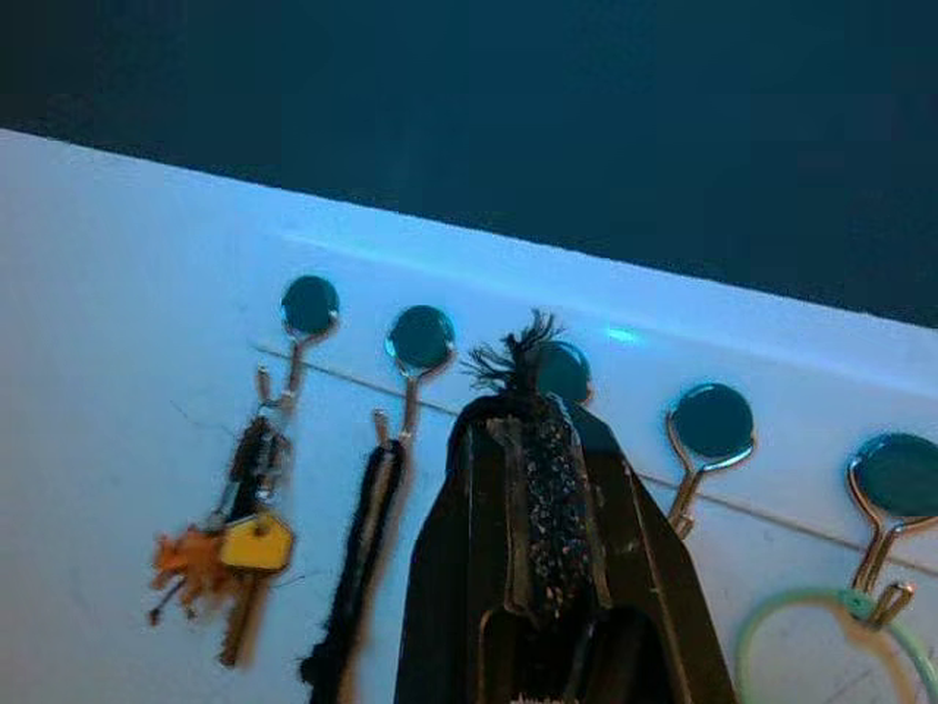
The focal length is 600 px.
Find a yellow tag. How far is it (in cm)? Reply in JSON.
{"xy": [252, 543], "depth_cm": 17.0}
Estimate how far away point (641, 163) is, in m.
0.16
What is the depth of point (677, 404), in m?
0.14
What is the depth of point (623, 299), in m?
0.15
